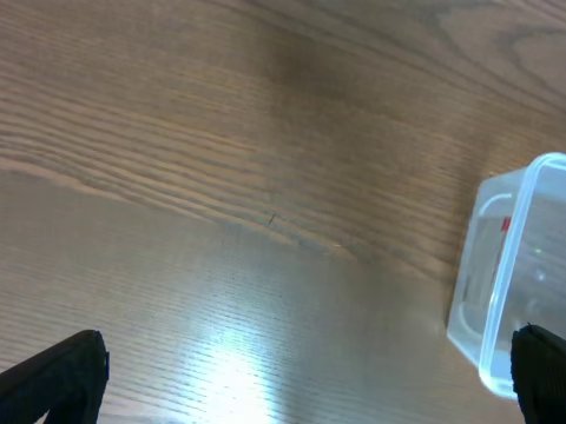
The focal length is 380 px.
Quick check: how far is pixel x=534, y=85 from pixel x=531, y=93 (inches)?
Around 0.4 in.
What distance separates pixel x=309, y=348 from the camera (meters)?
Around 0.363 m.
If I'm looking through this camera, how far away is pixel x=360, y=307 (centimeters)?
Around 36.4 cm.
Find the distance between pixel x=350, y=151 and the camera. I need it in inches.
Around 14.3 in.
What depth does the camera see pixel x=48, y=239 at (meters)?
Around 0.363 m.
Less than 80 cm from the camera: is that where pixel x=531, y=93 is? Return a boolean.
True
